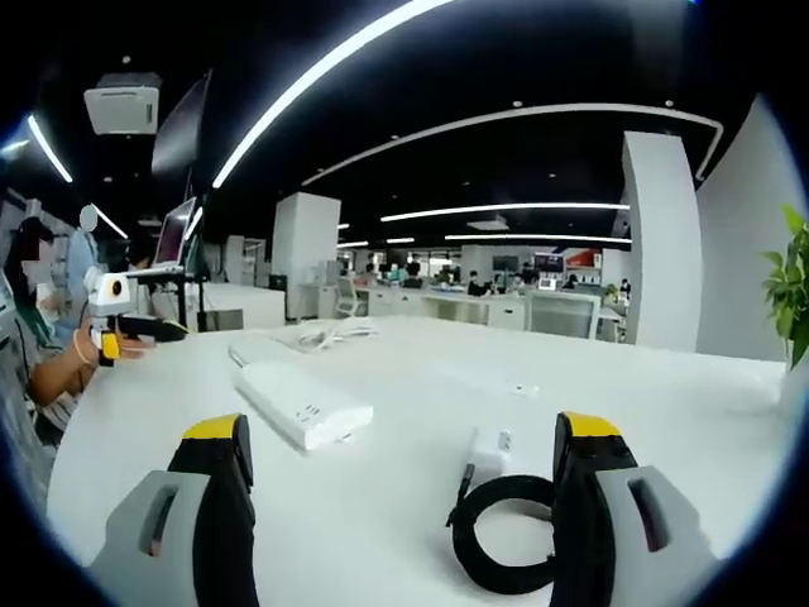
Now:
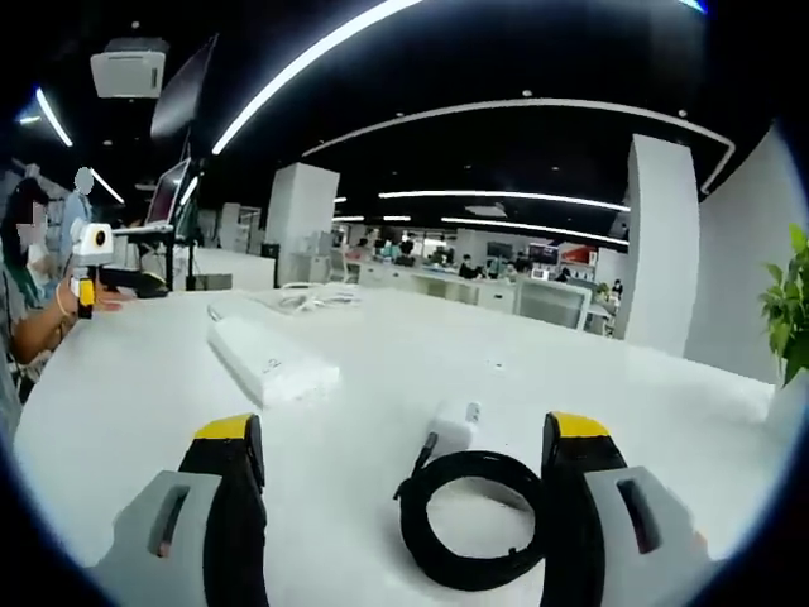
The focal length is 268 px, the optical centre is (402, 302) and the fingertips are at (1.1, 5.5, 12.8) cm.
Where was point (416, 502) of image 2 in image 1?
[465, 526]
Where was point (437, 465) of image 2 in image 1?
[478, 493]
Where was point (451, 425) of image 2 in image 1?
[486, 455]
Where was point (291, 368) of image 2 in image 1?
[327, 413]
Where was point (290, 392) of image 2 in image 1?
[329, 436]
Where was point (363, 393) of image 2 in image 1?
[397, 430]
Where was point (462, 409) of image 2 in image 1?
[493, 438]
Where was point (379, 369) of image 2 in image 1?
[408, 404]
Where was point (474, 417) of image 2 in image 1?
[506, 446]
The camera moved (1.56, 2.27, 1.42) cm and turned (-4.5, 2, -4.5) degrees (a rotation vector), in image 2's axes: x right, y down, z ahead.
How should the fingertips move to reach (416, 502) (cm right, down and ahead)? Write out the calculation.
In image 1: (465, 526)
Lens distortion: too large to triangulate
Depth by eye ≈ 10.6 cm
Right of the camera ≈ 0.7 cm
Down from the camera ≈ 10.0 cm
Offset = (right, down, depth) - fingertips = (0.7, 10.0, 10.6) - (1.1, 5.5, 12.8) = (-0.4, 4.5, -2.2) cm
If I closed now, would that point be between the fingertips? no
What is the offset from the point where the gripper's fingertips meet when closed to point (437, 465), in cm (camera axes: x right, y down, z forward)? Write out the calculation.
In image 1: (478, 493)
Lens distortion: too large to triangulate
Depth by eye ≈ 13.4 cm
Right of the camera ≈ 2.1 cm
Down from the camera ≈ 9.5 cm
Offset = (right, down, depth) - fingertips = (2.1, 9.5, 13.4) - (1.1, 5.5, 12.8) = (1.0, 4.0, 0.6) cm
If I closed now, would that point be between the fingertips? no
